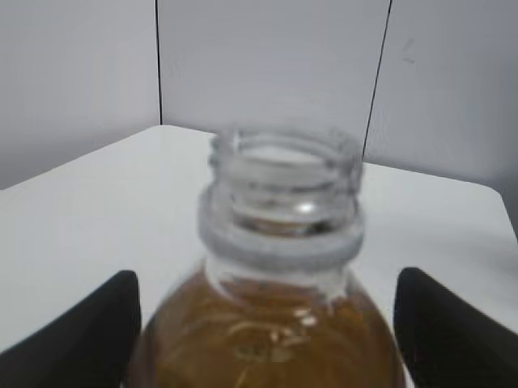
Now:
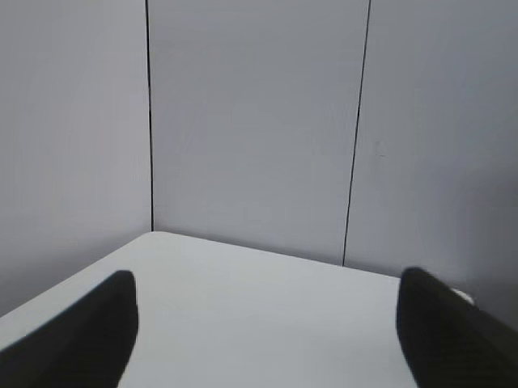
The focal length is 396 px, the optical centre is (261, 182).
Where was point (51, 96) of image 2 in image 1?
out of view
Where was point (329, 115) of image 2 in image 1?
out of view
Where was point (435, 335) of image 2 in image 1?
on the gripper
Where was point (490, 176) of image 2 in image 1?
out of view
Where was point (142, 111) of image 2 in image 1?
out of view
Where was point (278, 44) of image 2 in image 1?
out of view
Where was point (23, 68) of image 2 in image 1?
out of view
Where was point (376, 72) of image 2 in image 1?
out of view
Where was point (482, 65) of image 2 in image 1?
out of view
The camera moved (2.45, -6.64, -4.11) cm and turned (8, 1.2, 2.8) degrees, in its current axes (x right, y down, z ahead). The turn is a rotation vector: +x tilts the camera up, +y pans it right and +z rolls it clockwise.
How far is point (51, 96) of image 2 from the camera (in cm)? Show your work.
Same point in image 1: out of view, so can't triangulate
Depth ≈ 49.0 cm
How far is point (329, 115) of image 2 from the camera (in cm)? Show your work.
Same point in image 1: out of view, so can't triangulate
Depth ≈ 56.6 cm
